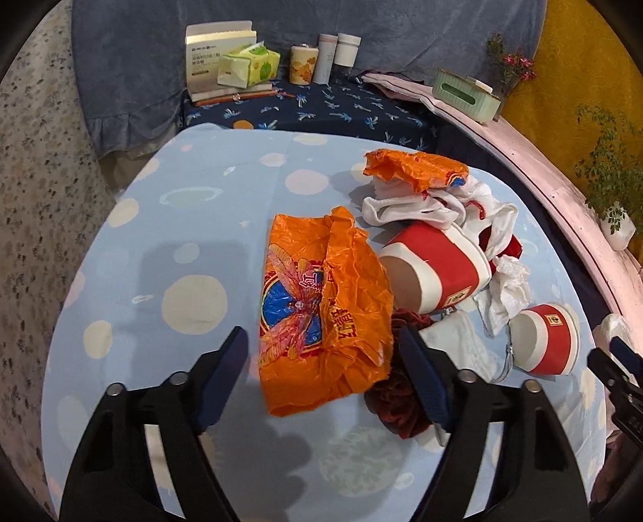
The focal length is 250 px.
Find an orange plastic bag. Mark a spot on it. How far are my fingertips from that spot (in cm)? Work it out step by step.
Where the fingertips would meet: at (322, 325), depth: about 13.1 cm
Orange plastic bag: at (321, 304), depth: about 15.0 cm
Ahead = object depth - fingertip depth = 15.0 - 13.1 = 1.9 cm
Right of the fingertips: about 0.0 cm
Down from the fingertips: about -0.8 cm
Straight-line distance = sqrt(ahead^2 + right^2 + down^2) = sqrt(1.9^2 + 0.0^2 + (-0.8)^2) = 2.1 cm
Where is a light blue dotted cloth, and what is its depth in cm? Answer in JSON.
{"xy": [161, 240], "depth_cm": 19.2}
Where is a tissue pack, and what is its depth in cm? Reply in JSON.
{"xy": [249, 63], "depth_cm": 40.2}
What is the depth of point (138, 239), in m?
0.188
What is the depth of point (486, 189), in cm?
21.2
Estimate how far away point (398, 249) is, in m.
0.163
